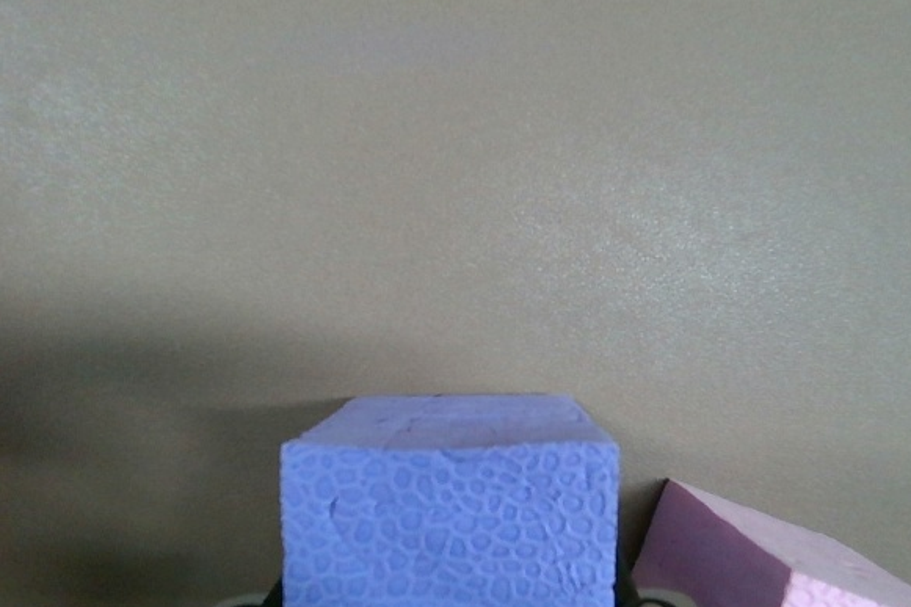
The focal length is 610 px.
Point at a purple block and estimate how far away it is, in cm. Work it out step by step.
Position in the image: (449, 521)
Opposite edges: (285, 550), (614, 546)
Size in the image = √((614 − 285)² + (550 − 546)²) = 329 px
Physical size ≈ 5.7 cm
Depth = focal length × physical size ÷ size in the image = 610 × 5.7 ÷ 329 = 10.6 cm
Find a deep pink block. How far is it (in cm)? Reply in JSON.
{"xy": [742, 562], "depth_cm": 13.2}
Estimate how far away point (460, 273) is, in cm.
16.8
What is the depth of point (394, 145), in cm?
16.4
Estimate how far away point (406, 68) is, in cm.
16.4
